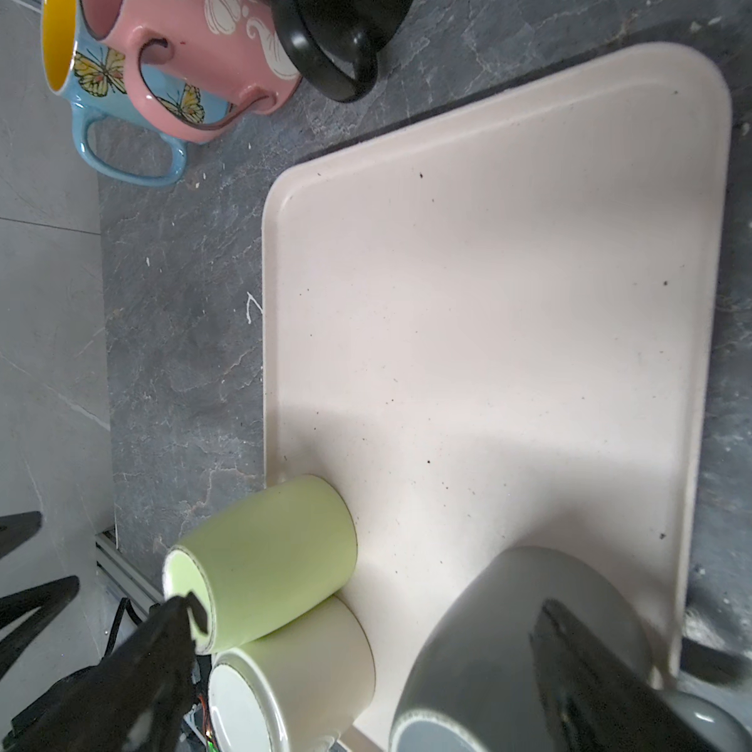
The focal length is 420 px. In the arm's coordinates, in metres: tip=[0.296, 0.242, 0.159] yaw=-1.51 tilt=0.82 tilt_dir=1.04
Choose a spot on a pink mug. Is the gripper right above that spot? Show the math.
Pink mug: pixel (213, 42)
Where the gripper would land: (558, 476)
Gap right in the picture ≈ -0.174 m
Gap up in the picture ≈ 0.228 m
Picture right, in the arm's axes = (cos(yaw), sin(yaw)) = (cos(-1.51), sin(-1.51)) = (0.061, -0.998)
Picture up, in the arm's axes = (-sin(yaw), cos(yaw)) = (0.998, 0.061)
Move = gap right × picture right + gap up × picture up = -0.174 × (0.061, -0.998) + 0.228 × (0.998, 0.061) = (0.217, 0.188) m
New position = tip + move = (0.296, 0.242) + (0.217, 0.188) = (0.513, 0.430) m
Distance to move = √(0.217² + 0.188²) = 0.287 m
Lined up (within 0.02 m)? 0.287 ≥ 0.02, so no
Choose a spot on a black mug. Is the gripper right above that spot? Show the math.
Black mug: pixel (351, 29)
Where the gripper would land: (558, 476)
Gap right in the picture ≈ -0.103 m
Gap up in the picture ≈ 0.225 m
Picture right, in the arm's axes = (cos(yaw), sin(yaw)) = (cos(-1.51), sin(-1.51)) = (0.061, -0.998)
Picture up, in the arm's axes = (-sin(yaw), cos(yaw)) = (0.998, 0.061)
Move = gap right × picture right + gap up × picture up = -0.103 × (0.061, -0.998) + 0.225 × (0.998, 0.061) = (0.218, 0.117) m
New position = tip + move = (0.296, 0.242) + (0.218, 0.117) = (0.514, 0.359) m
Distance to move = √(0.218² + 0.117²) = 0.247 m
Lined up (within 0.02 m)? 0.247 ≥ 0.02, so no
